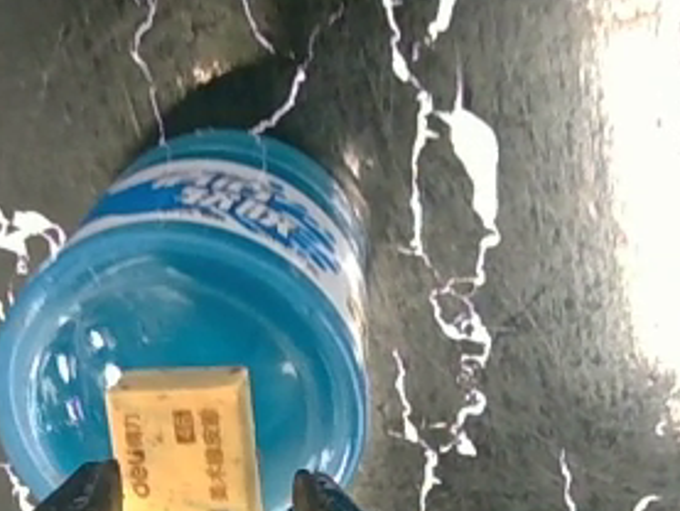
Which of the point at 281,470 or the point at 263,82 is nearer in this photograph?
the point at 281,470

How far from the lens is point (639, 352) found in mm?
227

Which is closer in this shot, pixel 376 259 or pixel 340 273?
pixel 340 273

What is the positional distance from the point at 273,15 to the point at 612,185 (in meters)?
0.080

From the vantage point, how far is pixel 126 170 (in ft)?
0.678

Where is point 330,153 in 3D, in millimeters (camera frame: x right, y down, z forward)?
(-3, -22, 213)

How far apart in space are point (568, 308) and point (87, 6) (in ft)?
0.410

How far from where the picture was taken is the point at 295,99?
20.9 centimetres

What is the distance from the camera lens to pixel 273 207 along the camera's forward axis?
6.65 inches

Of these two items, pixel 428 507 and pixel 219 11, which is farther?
pixel 428 507

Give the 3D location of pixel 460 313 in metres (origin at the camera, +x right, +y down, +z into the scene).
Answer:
(0.027, 0.014, 0.225)

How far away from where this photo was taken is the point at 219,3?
20.2cm

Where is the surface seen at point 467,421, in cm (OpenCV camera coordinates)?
(3.1, 4.1, 23.6)

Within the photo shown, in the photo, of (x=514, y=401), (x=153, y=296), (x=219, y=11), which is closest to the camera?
(x=153, y=296)

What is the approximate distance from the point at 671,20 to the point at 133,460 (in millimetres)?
135

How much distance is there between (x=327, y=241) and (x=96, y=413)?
0.051m

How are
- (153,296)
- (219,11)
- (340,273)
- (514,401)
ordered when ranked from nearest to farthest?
(153,296), (340,273), (219,11), (514,401)

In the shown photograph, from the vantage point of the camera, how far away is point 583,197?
8.46 inches

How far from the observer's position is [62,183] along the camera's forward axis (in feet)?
0.711

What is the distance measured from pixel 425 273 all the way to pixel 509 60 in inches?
1.94

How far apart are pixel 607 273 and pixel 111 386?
4.71 inches

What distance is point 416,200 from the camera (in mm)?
216

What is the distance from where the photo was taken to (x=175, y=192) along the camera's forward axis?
0.163 m
